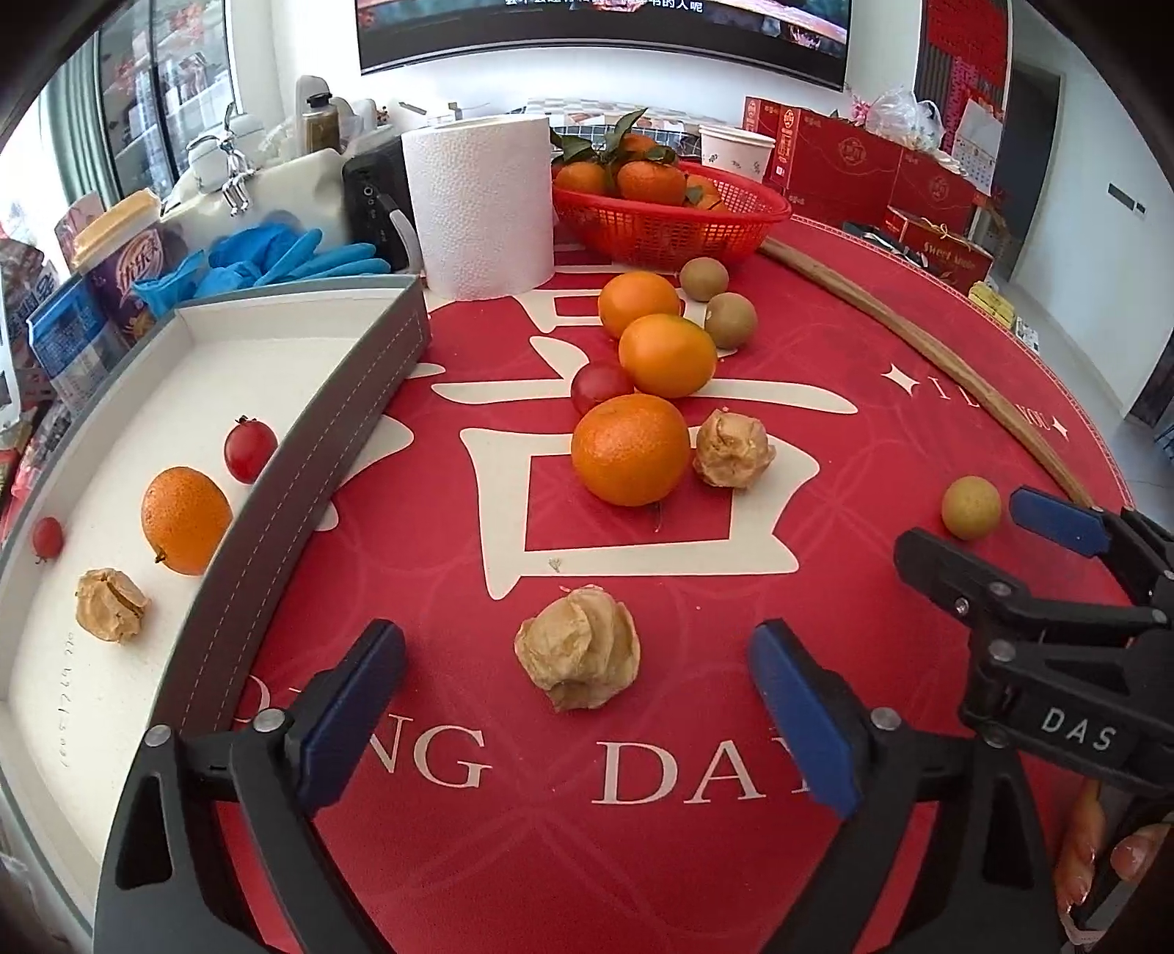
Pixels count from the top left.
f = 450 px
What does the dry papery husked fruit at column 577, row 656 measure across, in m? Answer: 0.026 meters.
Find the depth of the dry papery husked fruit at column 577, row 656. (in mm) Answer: 86 millimeters.
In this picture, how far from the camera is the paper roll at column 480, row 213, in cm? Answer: 18.6 centimeters.
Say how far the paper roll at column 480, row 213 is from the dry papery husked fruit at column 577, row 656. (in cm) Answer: 20.4 centimeters.
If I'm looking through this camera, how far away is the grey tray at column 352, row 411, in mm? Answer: 143 millimeters.
